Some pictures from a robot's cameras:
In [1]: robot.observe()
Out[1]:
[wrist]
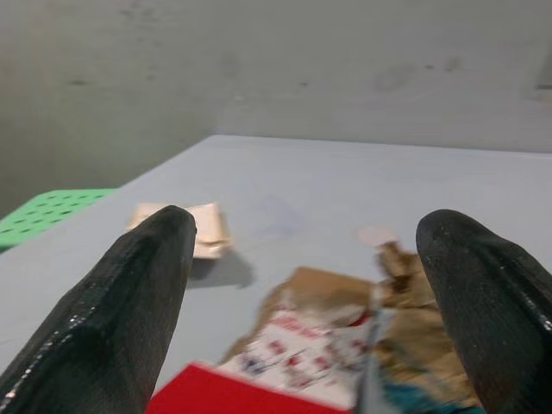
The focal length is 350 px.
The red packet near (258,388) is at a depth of 21.2 centimeters.
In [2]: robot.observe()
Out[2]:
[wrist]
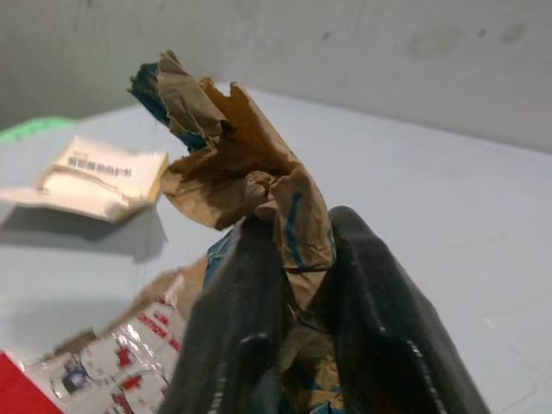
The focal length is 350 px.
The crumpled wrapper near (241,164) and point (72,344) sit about 15.7 centimeters from each other.
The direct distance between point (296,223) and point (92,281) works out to 19.6 centimeters.
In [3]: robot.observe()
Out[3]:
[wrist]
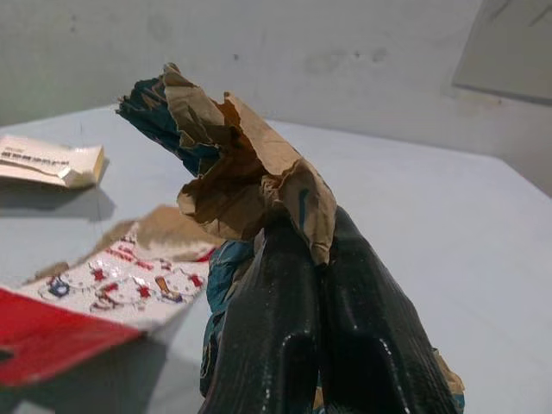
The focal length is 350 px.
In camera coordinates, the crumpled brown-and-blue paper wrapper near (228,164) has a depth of 9.0 centimeters.
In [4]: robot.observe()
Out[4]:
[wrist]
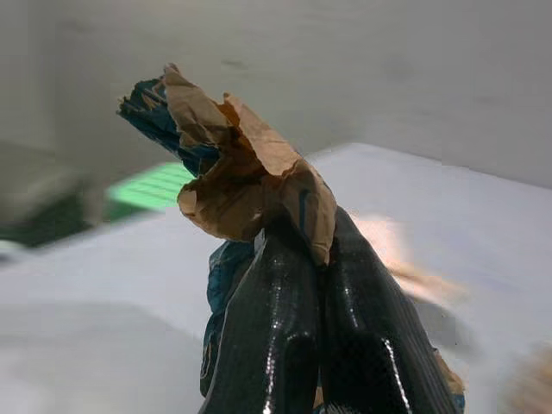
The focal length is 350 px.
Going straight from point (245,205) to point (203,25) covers 98.0 centimeters.
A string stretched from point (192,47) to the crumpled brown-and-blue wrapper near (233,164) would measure 100.5 centimeters.
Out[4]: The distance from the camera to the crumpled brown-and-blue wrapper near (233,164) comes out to 8.7 centimeters.
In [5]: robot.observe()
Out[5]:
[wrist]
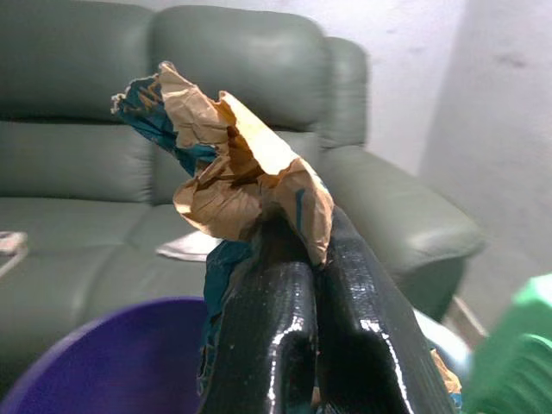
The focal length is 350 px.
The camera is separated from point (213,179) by 8.7 centimeters.
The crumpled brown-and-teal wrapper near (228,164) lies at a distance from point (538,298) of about 61.9 centimeters.
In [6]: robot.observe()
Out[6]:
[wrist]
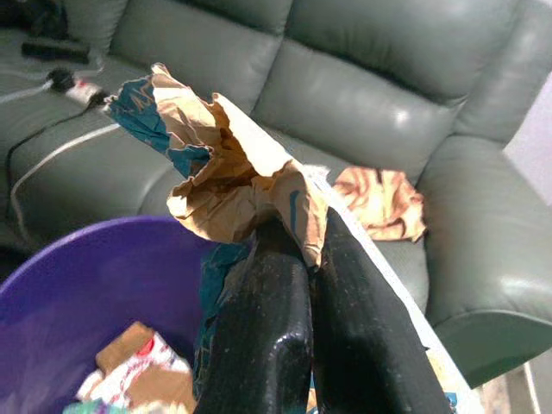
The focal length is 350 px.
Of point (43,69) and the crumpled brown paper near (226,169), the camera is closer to the crumpled brown paper near (226,169).
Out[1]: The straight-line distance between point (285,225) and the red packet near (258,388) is 22.2 centimeters.
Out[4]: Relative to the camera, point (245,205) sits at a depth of 8.8 centimeters.
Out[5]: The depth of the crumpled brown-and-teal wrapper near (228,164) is 8.6 centimeters.
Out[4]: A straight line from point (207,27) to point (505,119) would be 75.8 centimeters long.
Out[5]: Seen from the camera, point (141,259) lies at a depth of 80.0 centimeters.
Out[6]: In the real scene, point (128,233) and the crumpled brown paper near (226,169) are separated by 34.4 centimeters, point to point.
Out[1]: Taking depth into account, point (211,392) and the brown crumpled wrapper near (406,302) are 12.8 centimeters apart.
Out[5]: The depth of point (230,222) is 8.6 centimeters.
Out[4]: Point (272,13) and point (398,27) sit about 29.0 centimeters from each other.
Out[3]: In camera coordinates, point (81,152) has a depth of 38.6 centimeters.
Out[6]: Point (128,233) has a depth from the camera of 39.7 centimeters.
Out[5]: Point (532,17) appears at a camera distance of 95.3 centimeters.
